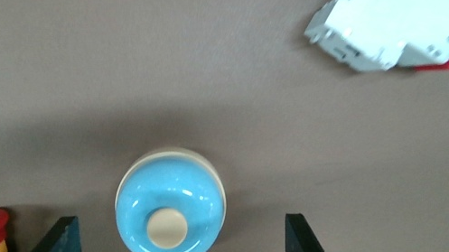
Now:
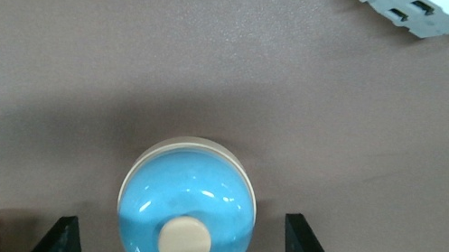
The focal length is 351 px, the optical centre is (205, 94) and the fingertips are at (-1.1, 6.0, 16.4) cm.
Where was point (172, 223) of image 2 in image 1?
[158, 214]
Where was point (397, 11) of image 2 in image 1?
[339, 50]
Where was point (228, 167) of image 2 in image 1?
[203, 172]
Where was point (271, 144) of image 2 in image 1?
[240, 154]
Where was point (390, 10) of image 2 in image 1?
[334, 49]
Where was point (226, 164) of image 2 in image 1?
[202, 170]
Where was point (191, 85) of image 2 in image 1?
[176, 106]
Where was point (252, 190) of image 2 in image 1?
[223, 189]
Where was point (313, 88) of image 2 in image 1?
[273, 110]
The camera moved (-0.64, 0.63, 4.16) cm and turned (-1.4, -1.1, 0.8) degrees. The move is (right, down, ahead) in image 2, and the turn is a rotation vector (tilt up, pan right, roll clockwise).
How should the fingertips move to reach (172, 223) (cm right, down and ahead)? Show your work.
Match in image 1: (158, 214)
Lens distortion: small
Without the rotation = (158, 214) rotated by (1.4, 1.1, -0.8) degrees = (167, 205)
Disparity in y = 205 - 223 = -18 px
Pixels from centre = 205 - 94 = 111 px
Depth = (focal length * move down - pixels from centre * move ahead) / disparity = (351 * 0.63 - 111 * 4.16) / (-18) = (221.13 - 461.76) / (-18) = -240.63 / (-18) = 13.4 cm
Right of the camera = (x - centre x) * depth / focal length = (172 - 205) * 13.4 / 351 = -1.3 cm
Down from the camera = (y - centre y) * depth / focal length = (223 - 94) * 13.4 / 351 = 4.9 cm
From the fingertips = (right, down, depth) - fingertips = (-1.3, 4.9, 13.4) - (-1.1, 6.0, 16.4) = (-0.2, -1.1, -3.0) cm
Between the fingers? maybe
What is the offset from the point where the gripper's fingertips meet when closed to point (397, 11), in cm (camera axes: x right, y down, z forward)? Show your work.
Match in image 1: (339, 50)
Lens distortion: small
Without the rotation = (339, 50) rotated by (1.4, 1.1, -0.8) degrees = (347, 39)
Disparity in x = 347 - 397 = -50 px
Pixels from centre = 347 - 205 = 142 px
Depth = (focal length * move right - pixels from centre * move ahead) / disparity = (351 * (-0.64) - 142 * 4.16) / (-50) = (-224.64 - 590.72) / (-50) = -815.36 / (-50) = 16.3 cm
Right of the camera = (x - centre x) * depth / focal length = (397 - 205) * 16.3 / 351 = 8.9 cm
Down from the camera = (y - centre y) * depth / focal length = (11 - 94) * 16.3 / 351 = -3.9 cm
From the fingertips = (right, down, depth) - fingertips = (8.9, -3.9, 16.3) - (-1.1, 6.0, 16.4) = (10.0, -9.9, -0.1) cm
Between the fingers? no
